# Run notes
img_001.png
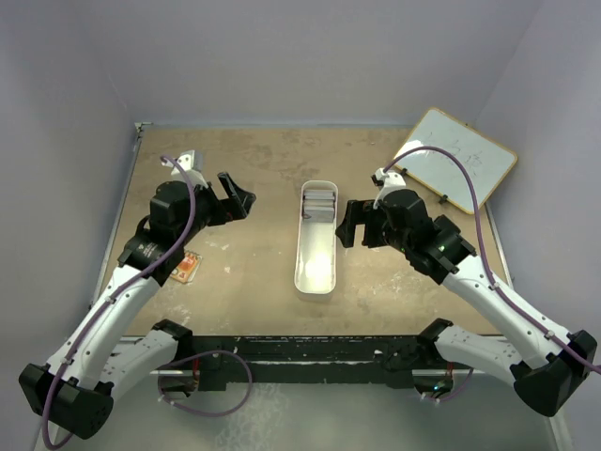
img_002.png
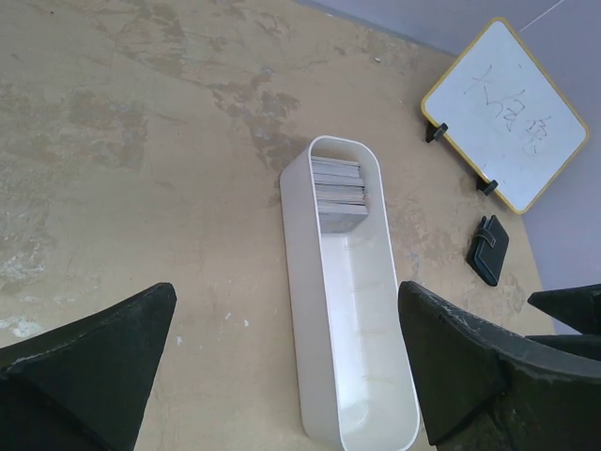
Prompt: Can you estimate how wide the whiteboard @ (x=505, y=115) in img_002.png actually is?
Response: 212 mm.

